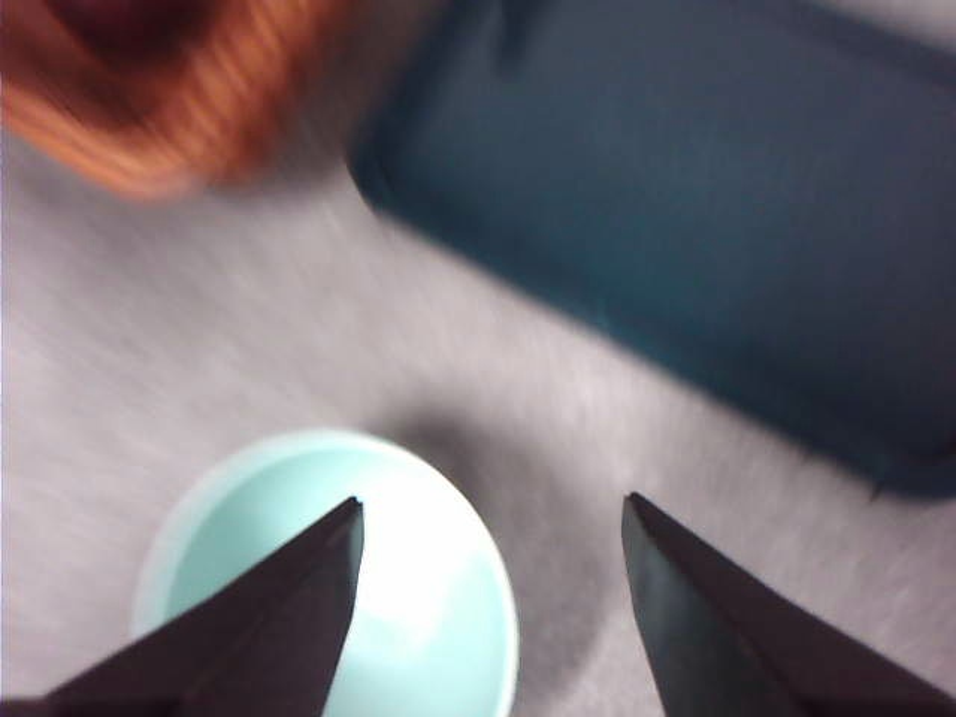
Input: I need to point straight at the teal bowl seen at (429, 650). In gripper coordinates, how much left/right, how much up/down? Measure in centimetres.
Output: You'd move 2.3 centimeters left and 11.5 centimeters down.
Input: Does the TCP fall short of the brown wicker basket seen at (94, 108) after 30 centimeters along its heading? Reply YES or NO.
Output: NO.
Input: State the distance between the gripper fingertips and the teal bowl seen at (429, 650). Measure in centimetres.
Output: It measures 14.4 centimeters.
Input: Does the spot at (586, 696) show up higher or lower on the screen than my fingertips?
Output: In the picture, the spot at (586, 696) appears lower than the fingertips.
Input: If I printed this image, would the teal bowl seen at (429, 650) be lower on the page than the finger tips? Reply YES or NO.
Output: YES.
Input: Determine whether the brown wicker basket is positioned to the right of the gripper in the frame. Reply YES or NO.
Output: NO.
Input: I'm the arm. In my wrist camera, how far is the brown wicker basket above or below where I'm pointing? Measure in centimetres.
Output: Jog 6.6 centimeters up.
